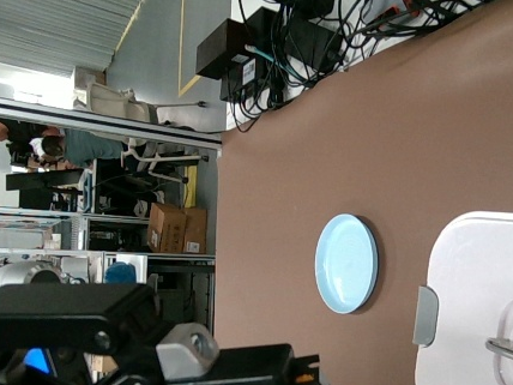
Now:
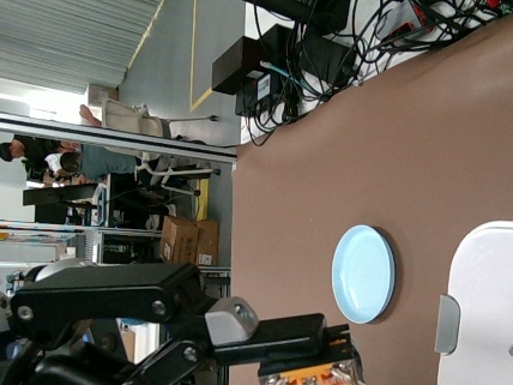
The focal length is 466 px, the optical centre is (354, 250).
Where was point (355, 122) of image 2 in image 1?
[340, 109]
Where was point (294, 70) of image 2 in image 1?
[279, 54]
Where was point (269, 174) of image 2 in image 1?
[253, 161]
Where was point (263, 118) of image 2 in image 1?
[248, 103]
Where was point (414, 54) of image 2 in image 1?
[399, 40]
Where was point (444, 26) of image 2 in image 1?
[430, 11]
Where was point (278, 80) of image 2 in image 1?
[263, 65]
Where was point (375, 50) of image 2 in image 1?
[361, 35]
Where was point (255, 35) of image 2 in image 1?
[240, 18]
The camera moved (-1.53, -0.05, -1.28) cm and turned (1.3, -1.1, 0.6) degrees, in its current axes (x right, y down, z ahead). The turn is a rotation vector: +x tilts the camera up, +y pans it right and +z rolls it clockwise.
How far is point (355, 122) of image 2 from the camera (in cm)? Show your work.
Same point in image 1: (340, 109)
Lens distortion: small
Without the rotation = (340, 109) rotated by (-1.3, 1.1, -0.6) degrees = (348, 121)
Shift in x = 348 - 355 = -7 px, too small to triangulate
Depth ≈ 94.1 cm
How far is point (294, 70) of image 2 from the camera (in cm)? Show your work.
Same point in image 1: (279, 54)
Lens distortion: small
Without the rotation = (279, 54) rotated by (-1.3, 1.1, -0.6) degrees = (287, 68)
Shift in x = 287 - 294 = -7 px, too small to triangulate
Depth ≈ 112.6 cm
